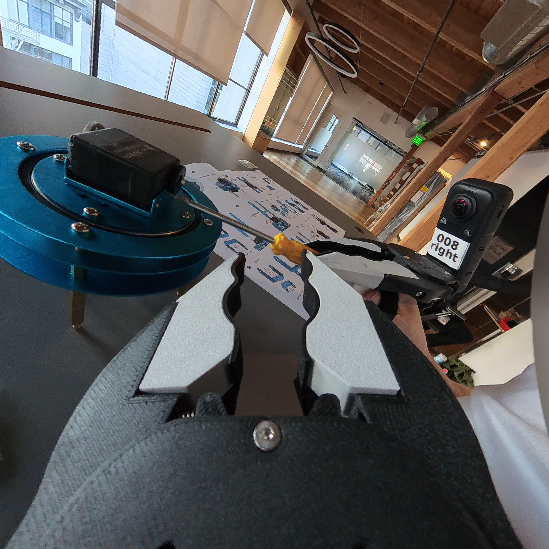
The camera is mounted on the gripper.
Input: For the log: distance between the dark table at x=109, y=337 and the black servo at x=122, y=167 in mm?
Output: ~104 millimeters.
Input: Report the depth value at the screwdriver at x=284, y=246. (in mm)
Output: ~175 millimeters.
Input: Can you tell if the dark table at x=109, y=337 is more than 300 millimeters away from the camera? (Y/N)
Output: N.
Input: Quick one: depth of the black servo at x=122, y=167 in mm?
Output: ~116 millimeters.
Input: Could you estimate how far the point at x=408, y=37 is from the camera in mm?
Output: ~4096 millimeters.
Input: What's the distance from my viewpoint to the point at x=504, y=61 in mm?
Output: ~2458 millimeters.
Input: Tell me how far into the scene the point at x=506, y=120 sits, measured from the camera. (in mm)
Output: ~4239 millimeters.
